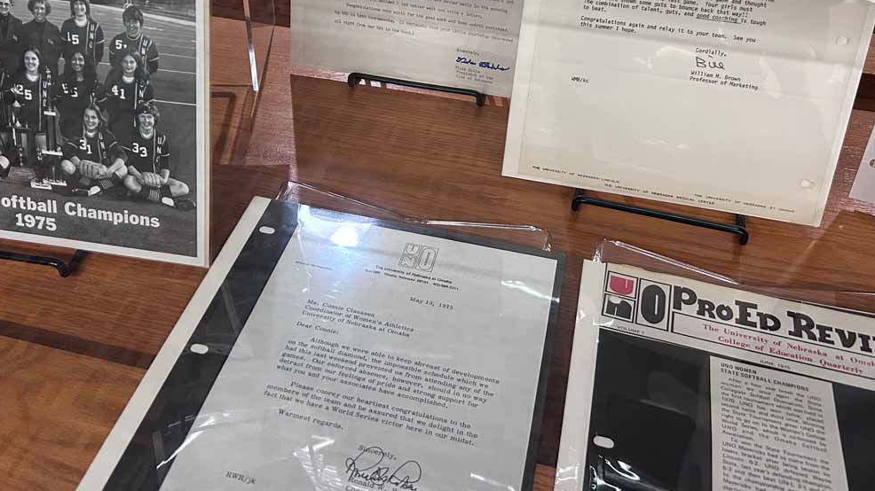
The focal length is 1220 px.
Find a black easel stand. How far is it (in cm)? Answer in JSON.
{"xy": [665, 215], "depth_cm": 81.9}
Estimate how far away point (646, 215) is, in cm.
82.4
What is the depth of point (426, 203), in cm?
83.4
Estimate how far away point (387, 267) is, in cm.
76.0
